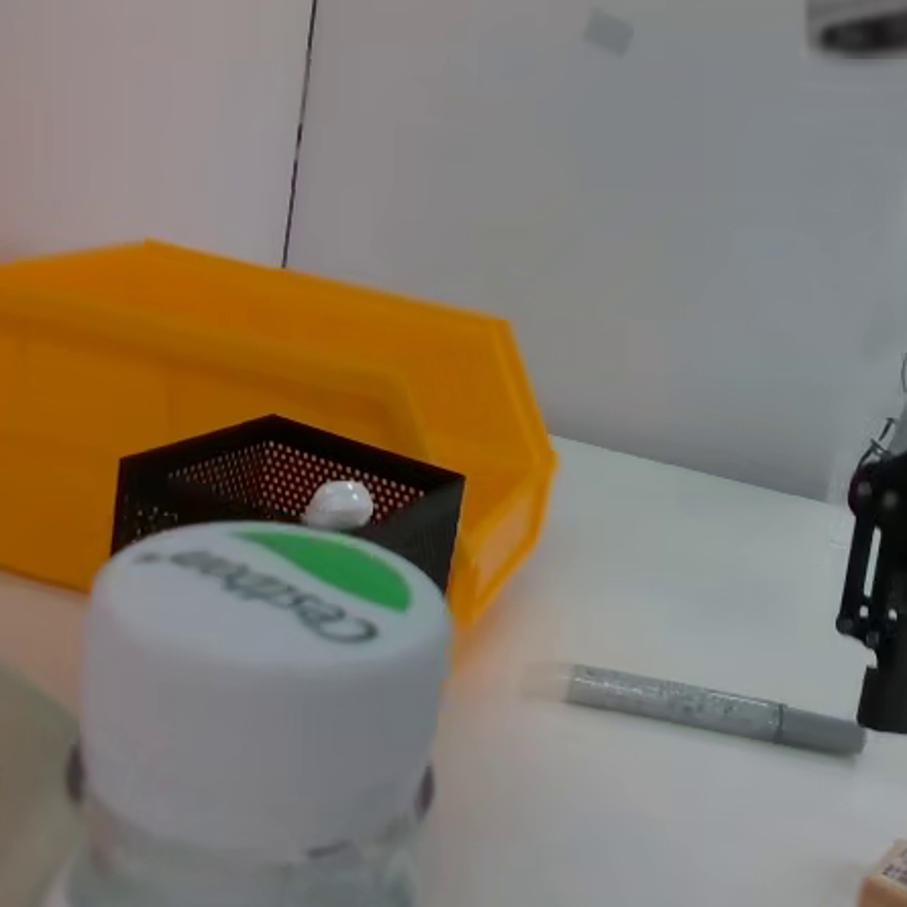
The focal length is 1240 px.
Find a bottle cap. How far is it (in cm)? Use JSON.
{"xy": [259, 630], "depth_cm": 10.3}
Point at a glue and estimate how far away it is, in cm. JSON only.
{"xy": [710, 710], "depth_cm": 46.9}
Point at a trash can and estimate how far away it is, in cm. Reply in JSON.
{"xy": [190, 398], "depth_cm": 45.1}
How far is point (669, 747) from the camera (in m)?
0.454
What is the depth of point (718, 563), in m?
0.646
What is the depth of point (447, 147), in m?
0.810
